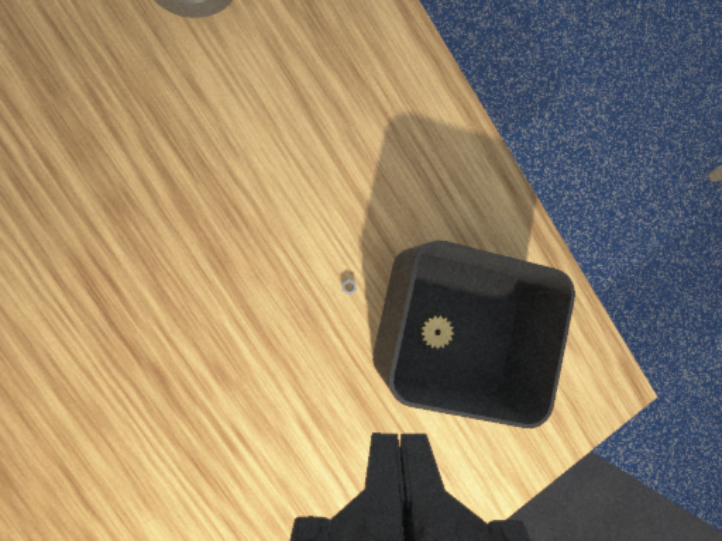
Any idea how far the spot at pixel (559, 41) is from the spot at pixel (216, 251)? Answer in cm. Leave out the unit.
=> 137.7
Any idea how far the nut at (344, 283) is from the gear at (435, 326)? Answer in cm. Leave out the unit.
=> 9.4
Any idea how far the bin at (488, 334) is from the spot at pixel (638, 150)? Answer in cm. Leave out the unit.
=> 127.4
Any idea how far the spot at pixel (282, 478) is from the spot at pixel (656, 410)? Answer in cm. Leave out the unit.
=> 140.8
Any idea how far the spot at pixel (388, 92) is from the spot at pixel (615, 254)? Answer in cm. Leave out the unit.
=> 118.4
